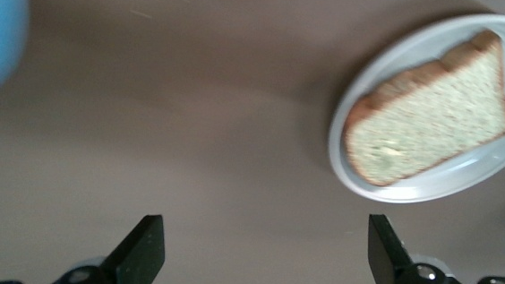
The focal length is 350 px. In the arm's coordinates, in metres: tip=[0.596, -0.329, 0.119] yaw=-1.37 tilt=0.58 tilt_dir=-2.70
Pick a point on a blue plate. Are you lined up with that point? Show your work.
Blue plate: pixel (14, 10)
Spot straight below the gripper: (248, 72)
Gap right in the image ≈ -0.121 m
Gap up in the image ≈ 0.074 m
Image right, in the arm's axes = (cos(yaw), sin(yaw)) = (cos(-1.37), sin(-1.37)) = (0.199, -0.980)
Image up, in the arm's axes = (-sin(yaw), cos(yaw)) = (0.980, 0.199)
Move = gap right · image right + gap up · image up = -0.121 · (0.199, -0.980) + 0.074 · (0.980, 0.199) = (0.048, 0.133) m
New position = tip + move = (0.596, -0.329) + (0.048, 0.133) = (0.644, -0.196) m
Distance to move = √(0.048² + 0.133²) = 0.141 m
Lined up (within 0.02 m)? 0.141 ≥ 0.02, so no
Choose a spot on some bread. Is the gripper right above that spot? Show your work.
Bread: pixel (442, 108)
Spot straight below the gripper: (248, 72)
Gap right in the image ≈ 0.164 m
Gap up in the image ≈ -0.049 m
Image right, in the arm's axes = (cos(yaw), sin(yaw)) = (cos(-1.37), sin(-1.37)) = (0.199, -0.980)
Image up, in the arm's axes = (-sin(yaw), cos(yaw)) = (0.980, 0.199)
Move = gap right · image right + gap up · image up = 0.164 · (0.199, -0.980) + (-0.049) · (0.980, 0.199) = (-0.015, -0.170) m
New position = tip + move = (0.596, -0.329) + (-0.015, -0.170) = (0.581, -0.499) m
Distance to move = √((-0.015)² + (-0.170)²) = 0.171 m
Lined up (within 0.02 m)? 0.171 ≥ 0.02, so no
